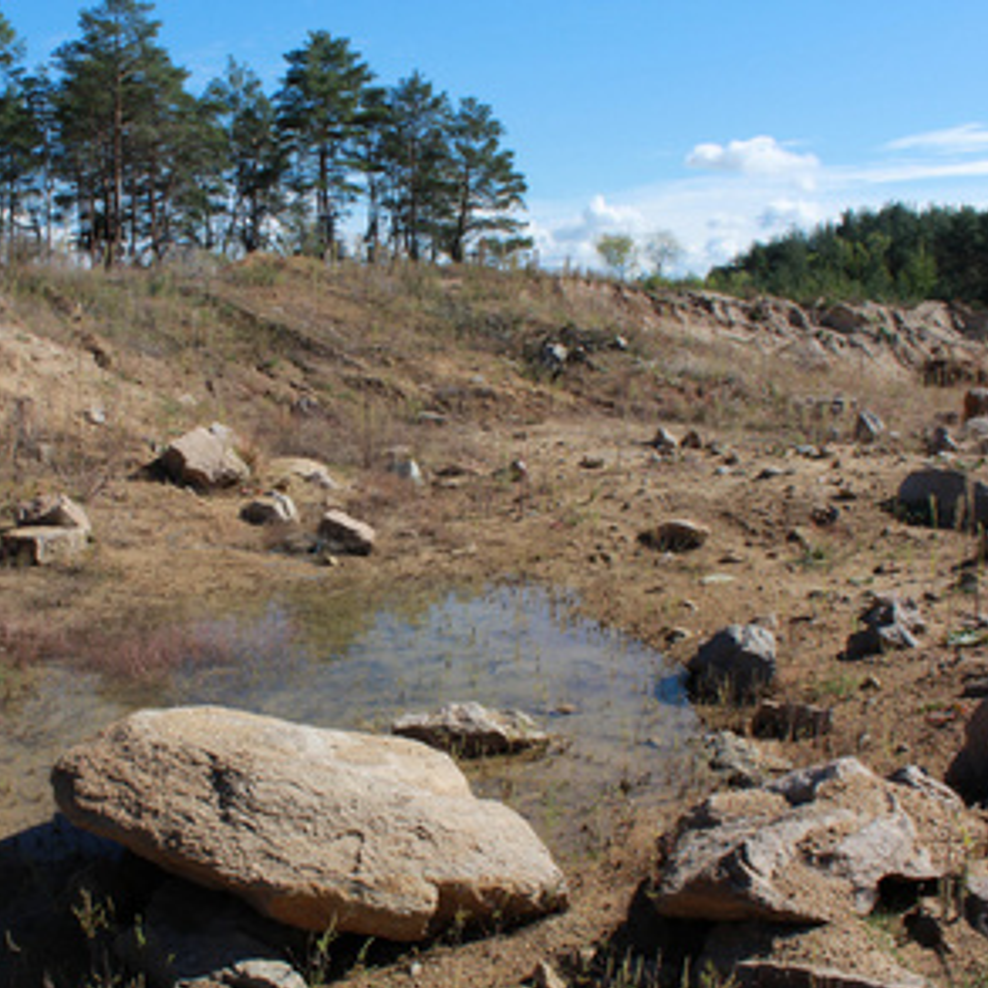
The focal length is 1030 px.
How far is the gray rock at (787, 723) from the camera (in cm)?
489.5
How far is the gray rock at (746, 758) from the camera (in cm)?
450.6
